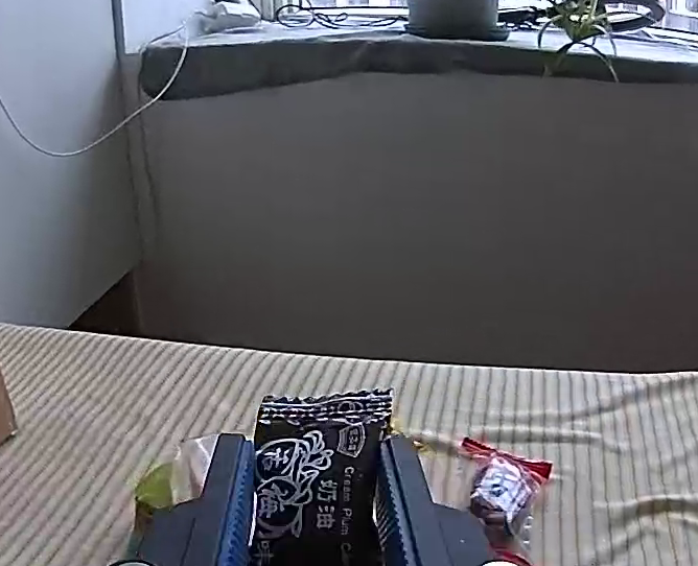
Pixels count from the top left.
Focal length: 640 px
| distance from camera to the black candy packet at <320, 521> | 4.3 inches |
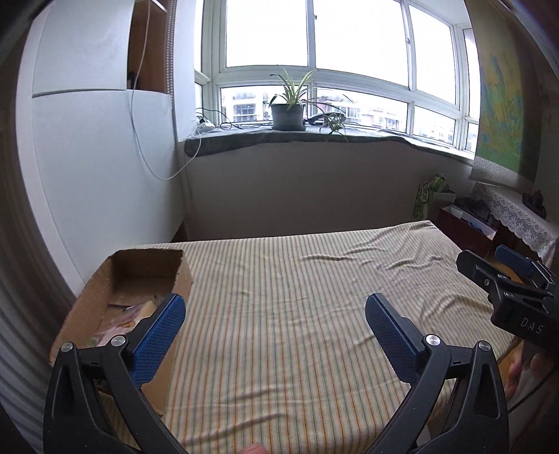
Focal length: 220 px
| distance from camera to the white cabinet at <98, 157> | 12.1 inches |
